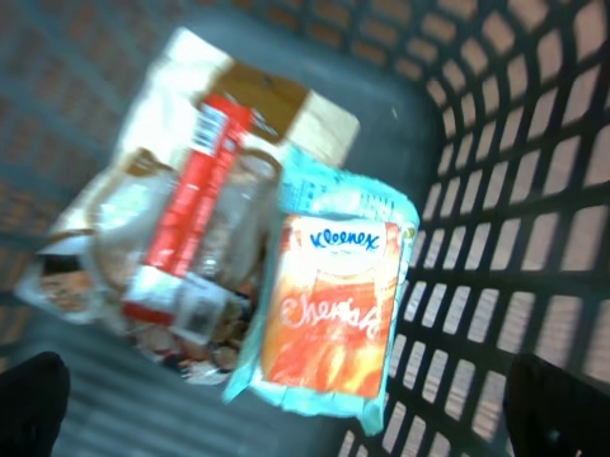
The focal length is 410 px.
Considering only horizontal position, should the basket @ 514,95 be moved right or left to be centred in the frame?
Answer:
left
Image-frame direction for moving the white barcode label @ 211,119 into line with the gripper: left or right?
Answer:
right
